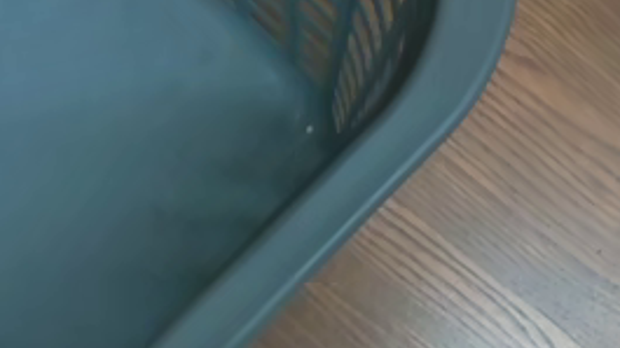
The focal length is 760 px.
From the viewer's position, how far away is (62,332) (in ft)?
1.479

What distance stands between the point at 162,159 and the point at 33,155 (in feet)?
0.234

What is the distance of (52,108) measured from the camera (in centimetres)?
47.2

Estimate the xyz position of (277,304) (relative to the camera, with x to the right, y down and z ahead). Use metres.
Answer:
(-0.007, 0.031, 0.183)

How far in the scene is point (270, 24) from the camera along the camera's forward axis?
16.94 inches

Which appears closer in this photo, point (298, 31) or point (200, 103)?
point (298, 31)

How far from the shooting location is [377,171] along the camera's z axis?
18.2 cm

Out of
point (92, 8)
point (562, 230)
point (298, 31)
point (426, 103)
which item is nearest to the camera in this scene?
point (426, 103)

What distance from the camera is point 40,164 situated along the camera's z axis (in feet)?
1.534

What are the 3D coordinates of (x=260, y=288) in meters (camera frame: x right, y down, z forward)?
(-0.011, 0.027, 0.180)

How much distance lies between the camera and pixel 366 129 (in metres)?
0.188

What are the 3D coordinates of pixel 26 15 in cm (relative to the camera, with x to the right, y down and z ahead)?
(-15.8, -8.9, 48.2)

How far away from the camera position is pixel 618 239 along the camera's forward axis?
444mm

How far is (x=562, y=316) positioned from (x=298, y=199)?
308 mm

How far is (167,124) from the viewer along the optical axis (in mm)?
466

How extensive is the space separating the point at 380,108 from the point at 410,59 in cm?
1.5

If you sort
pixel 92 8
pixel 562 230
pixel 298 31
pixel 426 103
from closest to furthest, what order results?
pixel 426 103, pixel 298 31, pixel 562 230, pixel 92 8

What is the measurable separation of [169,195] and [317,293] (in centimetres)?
10.1

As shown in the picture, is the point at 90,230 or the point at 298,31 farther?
the point at 90,230

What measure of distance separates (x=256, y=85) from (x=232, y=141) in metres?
0.036

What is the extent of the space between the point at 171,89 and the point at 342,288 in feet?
0.498

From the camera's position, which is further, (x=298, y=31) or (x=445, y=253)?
(x=445, y=253)

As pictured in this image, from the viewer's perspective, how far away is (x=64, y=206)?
46.3 cm
